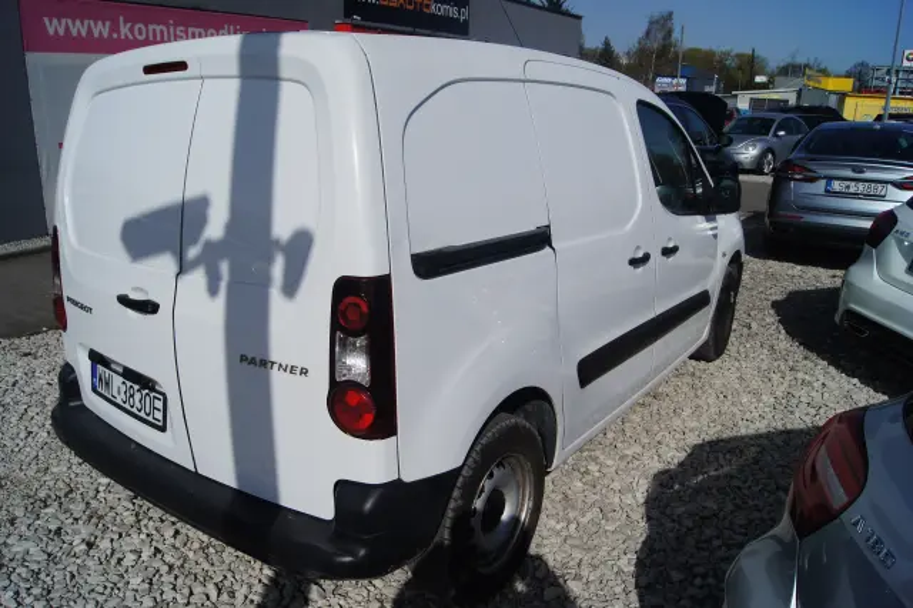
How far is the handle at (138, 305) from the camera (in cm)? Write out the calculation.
Opposite edges: (116, 298), (159, 307)
Actual span ≈ 14.3 cm
Span in the image = √((159 - 116)² + (307 - 298)²) = 44 px
Focal length ≈ 680 px
Depth = focal length × actual span / span in the image = 680 × 14.3 / 44 = 221.0 cm
